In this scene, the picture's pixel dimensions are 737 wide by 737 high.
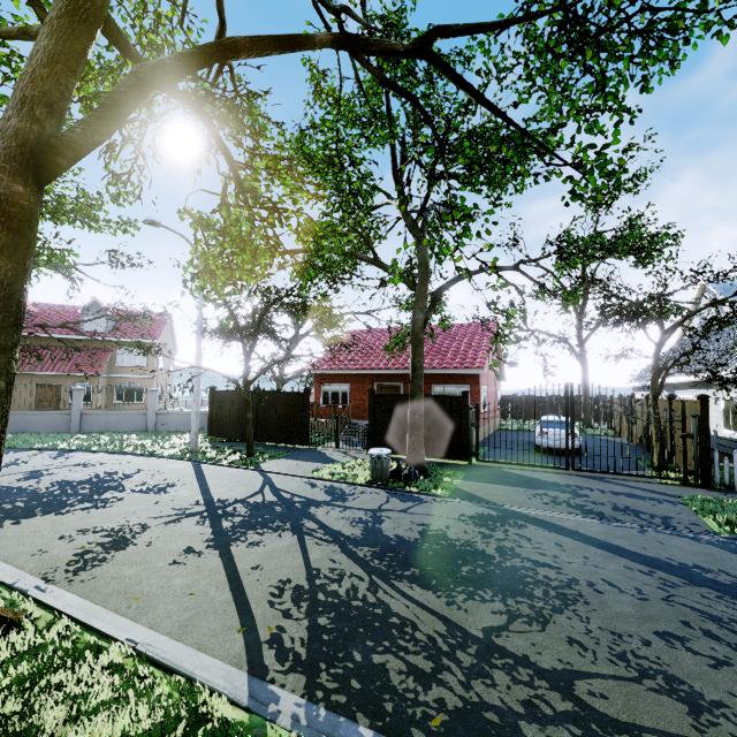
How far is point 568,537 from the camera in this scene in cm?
698

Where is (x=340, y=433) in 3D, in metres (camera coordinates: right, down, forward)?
(-1.43, 3.30, 18.67)

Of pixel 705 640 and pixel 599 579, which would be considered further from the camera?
pixel 599 579

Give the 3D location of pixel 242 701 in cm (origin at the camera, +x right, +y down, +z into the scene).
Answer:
(-108, 286, 316)

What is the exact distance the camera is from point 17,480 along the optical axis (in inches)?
404

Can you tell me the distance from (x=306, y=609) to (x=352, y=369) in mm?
16949

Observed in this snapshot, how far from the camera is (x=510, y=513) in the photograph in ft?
27.5

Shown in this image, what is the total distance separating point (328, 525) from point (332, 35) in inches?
307

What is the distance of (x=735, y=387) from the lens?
12219mm

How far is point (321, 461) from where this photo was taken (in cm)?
1351

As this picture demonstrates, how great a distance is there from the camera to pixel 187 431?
22047mm

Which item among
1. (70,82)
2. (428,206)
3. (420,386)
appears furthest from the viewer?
(428,206)

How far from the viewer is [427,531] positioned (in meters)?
7.12

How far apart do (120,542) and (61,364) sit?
28.3 metres

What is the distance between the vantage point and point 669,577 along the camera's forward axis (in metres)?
5.49

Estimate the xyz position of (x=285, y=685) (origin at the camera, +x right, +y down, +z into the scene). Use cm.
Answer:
(-76, 291, 338)

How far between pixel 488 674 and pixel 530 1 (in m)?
8.47

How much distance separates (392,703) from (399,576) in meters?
2.18

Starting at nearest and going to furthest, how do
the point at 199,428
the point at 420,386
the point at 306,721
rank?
the point at 306,721 → the point at 420,386 → the point at 199,428

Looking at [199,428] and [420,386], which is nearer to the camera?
[420,386]

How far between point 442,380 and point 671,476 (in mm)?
10152

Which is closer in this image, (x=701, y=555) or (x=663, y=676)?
(x=663, y=676)

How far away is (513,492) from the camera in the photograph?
9891mm
